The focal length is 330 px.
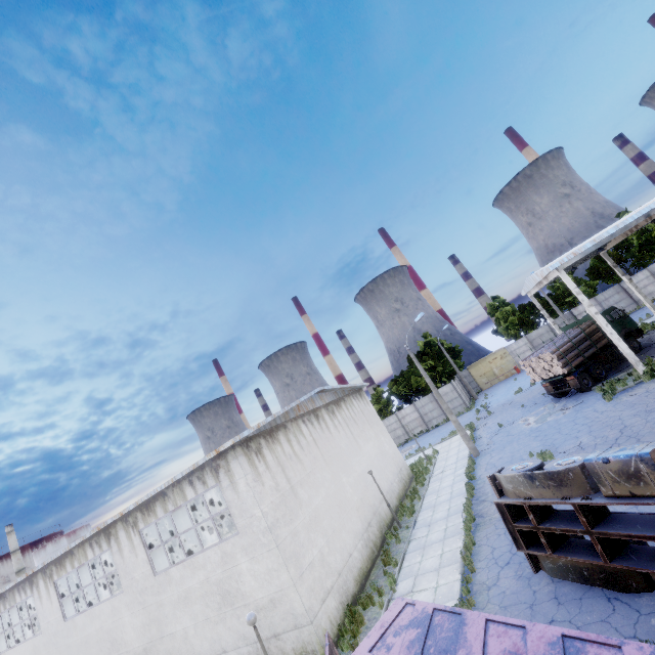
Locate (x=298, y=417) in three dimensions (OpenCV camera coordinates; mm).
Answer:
(-1591, 4883, 17859)

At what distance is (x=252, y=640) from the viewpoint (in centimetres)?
1233

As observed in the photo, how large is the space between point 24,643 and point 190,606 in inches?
562

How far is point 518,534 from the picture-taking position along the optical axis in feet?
31.6

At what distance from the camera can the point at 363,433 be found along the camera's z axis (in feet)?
76.0

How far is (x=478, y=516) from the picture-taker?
48.5 feet

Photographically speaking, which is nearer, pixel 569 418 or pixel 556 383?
pixel 569 418

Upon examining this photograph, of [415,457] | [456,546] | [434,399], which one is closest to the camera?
[456,546]

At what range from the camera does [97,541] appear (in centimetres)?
1627

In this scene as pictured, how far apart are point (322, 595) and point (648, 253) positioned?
53466mm

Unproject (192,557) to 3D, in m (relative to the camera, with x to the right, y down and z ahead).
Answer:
(-5.65, 9.64, 13.74)

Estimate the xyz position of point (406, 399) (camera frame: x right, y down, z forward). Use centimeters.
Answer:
(1136, 1033, 4691)

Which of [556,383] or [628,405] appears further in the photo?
[556,383]

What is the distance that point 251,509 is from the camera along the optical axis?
41.1 feet

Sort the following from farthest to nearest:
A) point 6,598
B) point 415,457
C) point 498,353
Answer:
point 498,353 > point 415,457 > point 6,598

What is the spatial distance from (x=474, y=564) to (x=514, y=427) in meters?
14.7

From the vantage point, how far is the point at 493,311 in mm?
60281

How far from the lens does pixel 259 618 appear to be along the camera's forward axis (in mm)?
12227

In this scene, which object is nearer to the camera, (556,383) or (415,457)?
(556,383)

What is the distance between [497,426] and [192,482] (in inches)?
909

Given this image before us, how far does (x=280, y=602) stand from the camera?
1187 cm

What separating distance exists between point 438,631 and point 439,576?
28.2ft

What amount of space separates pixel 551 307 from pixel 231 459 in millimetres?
47458
